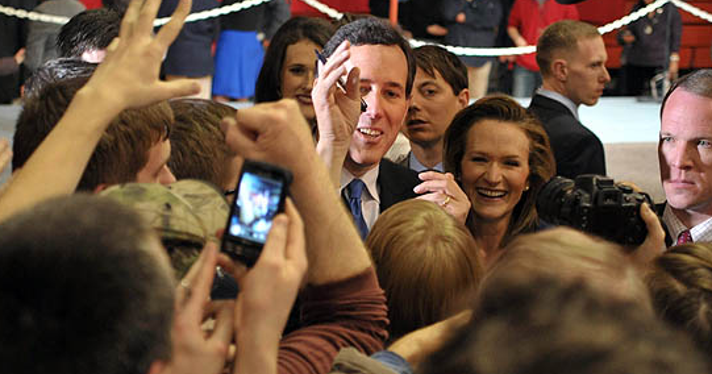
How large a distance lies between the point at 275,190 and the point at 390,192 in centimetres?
145

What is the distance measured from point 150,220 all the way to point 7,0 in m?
6.57

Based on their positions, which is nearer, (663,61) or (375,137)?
(375,137)

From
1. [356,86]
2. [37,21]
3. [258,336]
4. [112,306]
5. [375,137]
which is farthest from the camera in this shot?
[37,21]

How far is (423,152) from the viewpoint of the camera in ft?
11.4

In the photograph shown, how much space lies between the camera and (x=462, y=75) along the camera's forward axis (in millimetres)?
3498

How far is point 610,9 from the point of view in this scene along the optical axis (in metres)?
11.0

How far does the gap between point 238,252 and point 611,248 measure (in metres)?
0.48

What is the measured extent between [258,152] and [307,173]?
7 cm

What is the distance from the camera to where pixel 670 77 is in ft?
29.6

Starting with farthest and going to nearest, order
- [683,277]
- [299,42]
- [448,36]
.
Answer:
[448,36], [299,42], [683,277]

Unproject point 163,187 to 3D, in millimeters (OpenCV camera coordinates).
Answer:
(-256, 1, 1301)

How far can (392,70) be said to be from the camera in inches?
108

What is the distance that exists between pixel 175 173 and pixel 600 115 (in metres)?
6.12

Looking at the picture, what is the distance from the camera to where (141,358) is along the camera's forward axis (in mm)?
926

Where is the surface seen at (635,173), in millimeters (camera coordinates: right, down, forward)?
(1611, -80, 5542)

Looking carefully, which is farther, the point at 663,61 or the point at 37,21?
the point at 663,61

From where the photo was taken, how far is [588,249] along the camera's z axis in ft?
3.93

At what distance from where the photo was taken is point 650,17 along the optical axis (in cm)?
909

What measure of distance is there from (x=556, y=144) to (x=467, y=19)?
4.91 m

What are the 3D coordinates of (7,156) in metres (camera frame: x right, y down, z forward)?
(-0.58, -0.05, 1.63)

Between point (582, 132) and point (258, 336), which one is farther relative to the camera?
point (582, 132)

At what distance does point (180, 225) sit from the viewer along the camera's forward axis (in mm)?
1255
